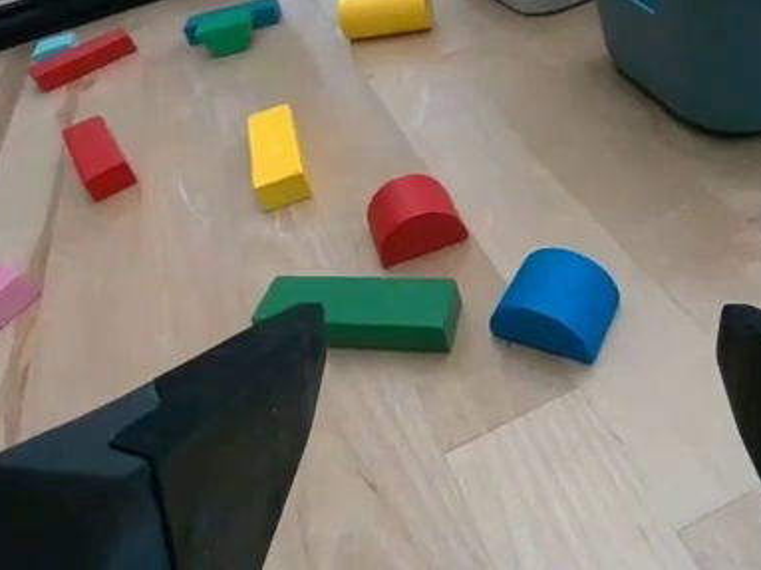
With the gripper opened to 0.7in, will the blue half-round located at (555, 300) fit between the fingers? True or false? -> false
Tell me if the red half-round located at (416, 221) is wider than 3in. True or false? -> false
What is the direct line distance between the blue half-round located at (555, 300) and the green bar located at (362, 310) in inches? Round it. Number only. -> 3
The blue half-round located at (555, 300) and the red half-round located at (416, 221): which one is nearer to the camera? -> blue half-round
